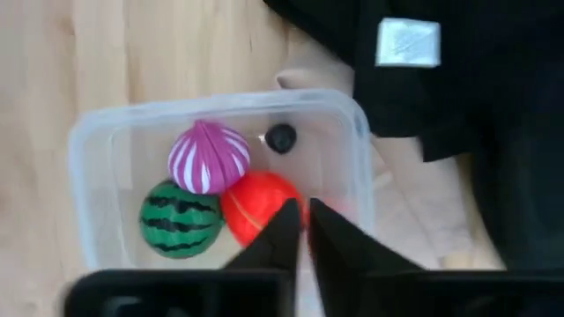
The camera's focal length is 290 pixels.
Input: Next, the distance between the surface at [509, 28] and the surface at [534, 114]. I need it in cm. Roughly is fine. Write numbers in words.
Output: five centimetres
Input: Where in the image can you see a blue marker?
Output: no blue marker in view
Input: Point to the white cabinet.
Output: no white cabinet in view
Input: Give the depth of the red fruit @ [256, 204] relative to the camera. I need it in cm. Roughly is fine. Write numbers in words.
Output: nineteen centimetres
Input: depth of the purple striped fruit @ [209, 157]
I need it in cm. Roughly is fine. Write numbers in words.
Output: seventeen centimetres
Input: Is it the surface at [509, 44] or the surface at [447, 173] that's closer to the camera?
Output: the surface at [509, 44]
